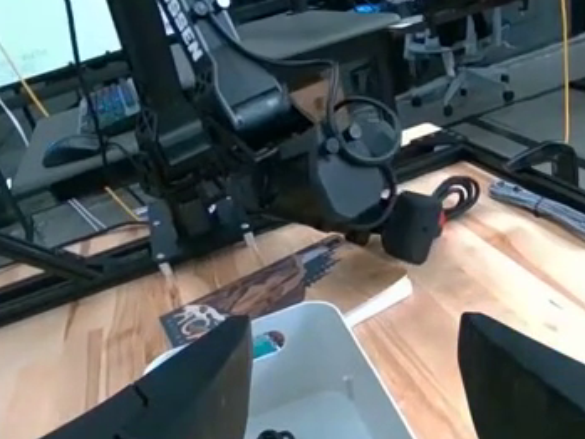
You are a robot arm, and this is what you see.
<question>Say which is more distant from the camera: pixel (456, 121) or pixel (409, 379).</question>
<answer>pixel (456, 121)</answer>
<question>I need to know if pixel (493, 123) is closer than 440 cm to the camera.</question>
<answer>Yes.</answer>
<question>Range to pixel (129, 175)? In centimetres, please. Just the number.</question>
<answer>96.2</answer>
